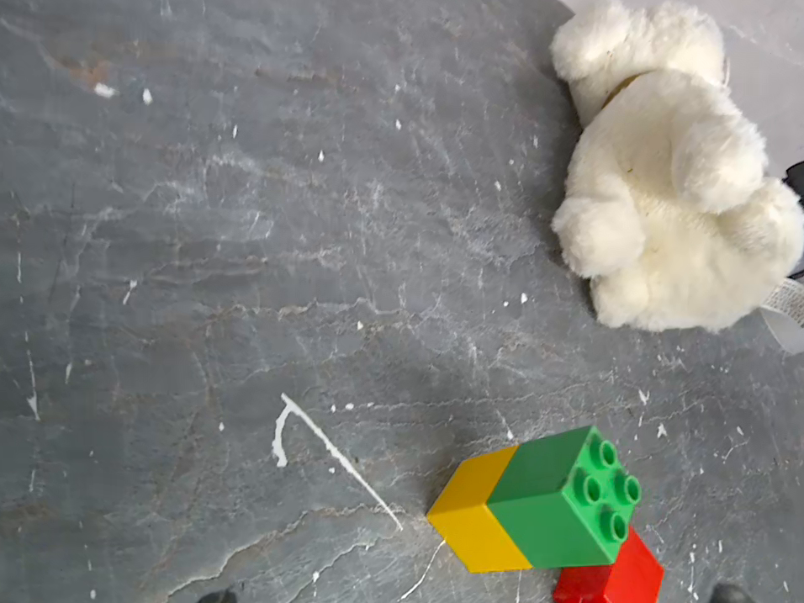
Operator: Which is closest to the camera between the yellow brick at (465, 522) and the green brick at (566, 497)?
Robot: the green brick
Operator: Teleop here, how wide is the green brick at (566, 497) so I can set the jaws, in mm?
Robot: 47 millimetres
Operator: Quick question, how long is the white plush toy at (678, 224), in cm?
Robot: 22.5 centimetres
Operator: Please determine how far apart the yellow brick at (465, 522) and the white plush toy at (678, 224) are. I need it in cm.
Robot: 21.6 centimetres
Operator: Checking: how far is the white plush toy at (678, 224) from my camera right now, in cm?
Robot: 34.3 centimetres
